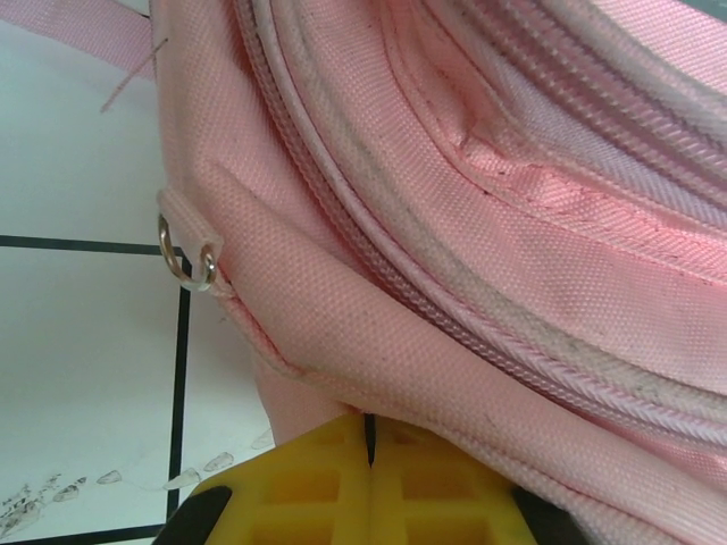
The surface at [35, 411] is more remote from the camera than the surface at [201, 207] by 7 cm.
Comparing the surface at [147, 445] and the surface at [424, 496], the smaller distance from the camera belongs to the surface at [424, 496].
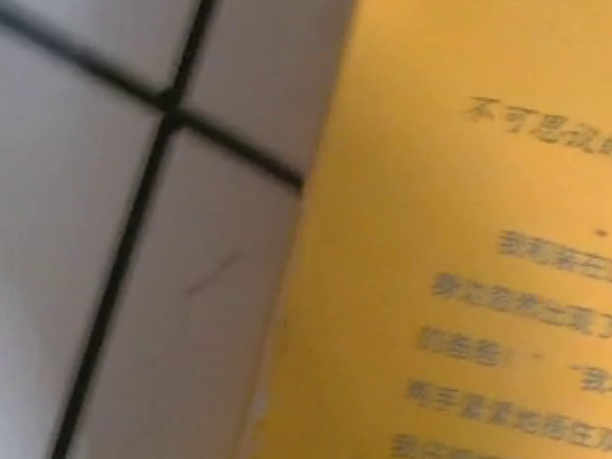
Comparing the surface at [14, 261] and the surface at [213, 344], the smaller distance from the camera belongs to the surface at [14, 261].
